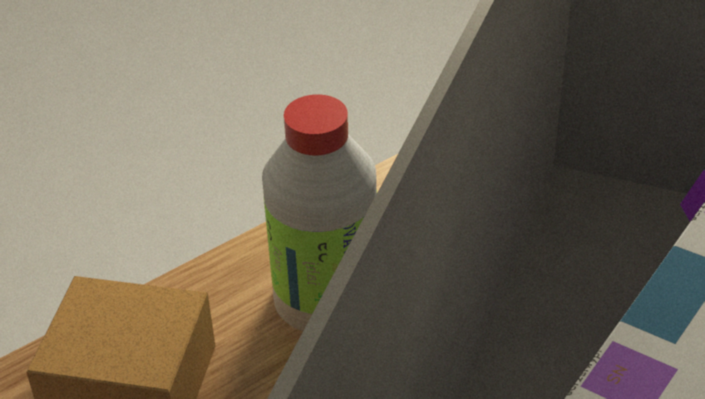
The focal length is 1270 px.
Input: How far does the camera sit from the spot at (217,243)? A rough figure will do.
Output: 1595 mm
Input: How far away does the box at (124,343) sit from the point where this was shot? A rough figure will do.
Output: 598 mm
Input: Distance of the bottle at (313,202) from the lens? A rough figure will do.
Output: 597 mm
Input: Need the closer of the spot at (134,374) and the spot at (647,184) to the camera.
Output: the spot at (134,374)
